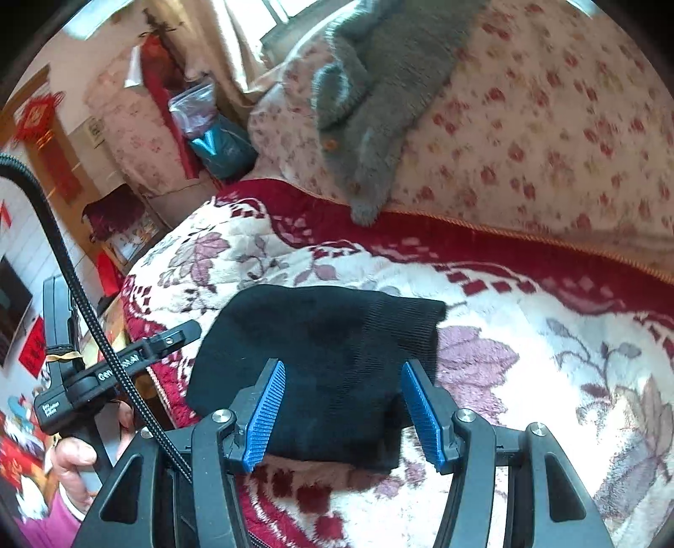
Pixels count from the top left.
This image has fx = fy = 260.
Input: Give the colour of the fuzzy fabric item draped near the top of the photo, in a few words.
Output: grey
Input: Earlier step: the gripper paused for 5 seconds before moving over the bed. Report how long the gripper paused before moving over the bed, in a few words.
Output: 5 seconds
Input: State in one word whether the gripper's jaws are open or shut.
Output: open
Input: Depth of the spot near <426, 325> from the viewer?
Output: The spot near <426, 325> lies at roughly 16.3 centimeters from the camera.
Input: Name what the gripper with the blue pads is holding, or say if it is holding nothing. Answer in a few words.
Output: nothing
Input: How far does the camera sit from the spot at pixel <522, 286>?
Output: The spot at pixel <522, 286> sits 24.7 centimeters from the camera.
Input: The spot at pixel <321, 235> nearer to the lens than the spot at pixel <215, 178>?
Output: yes
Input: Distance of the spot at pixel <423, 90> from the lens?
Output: From the viewpoint of this photo, the spot at pixel <423, 90> is 31.5 centimeters away.
